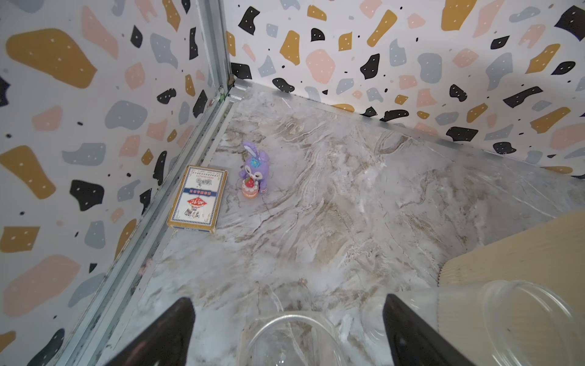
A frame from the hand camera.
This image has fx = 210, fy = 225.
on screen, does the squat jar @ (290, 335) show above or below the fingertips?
Below.
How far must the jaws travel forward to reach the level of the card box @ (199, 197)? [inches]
~7.5in.
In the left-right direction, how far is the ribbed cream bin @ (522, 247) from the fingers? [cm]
Right by 22.8cm.
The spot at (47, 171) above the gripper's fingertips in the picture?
Yes.
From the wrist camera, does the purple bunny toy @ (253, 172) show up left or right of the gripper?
Left.
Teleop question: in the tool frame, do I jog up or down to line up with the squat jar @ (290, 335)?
Down.
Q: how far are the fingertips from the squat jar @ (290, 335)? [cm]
~18.6cm.
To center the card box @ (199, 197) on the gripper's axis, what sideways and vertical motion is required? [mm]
Left by 126mm; down by 50mm.
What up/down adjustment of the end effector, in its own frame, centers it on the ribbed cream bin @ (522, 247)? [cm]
Down by 4.8cm.
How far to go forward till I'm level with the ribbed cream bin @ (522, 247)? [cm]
~9.3cm.
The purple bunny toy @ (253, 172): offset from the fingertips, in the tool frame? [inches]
Left by 2.0in; down by 0.9in; forward by 8.2in.
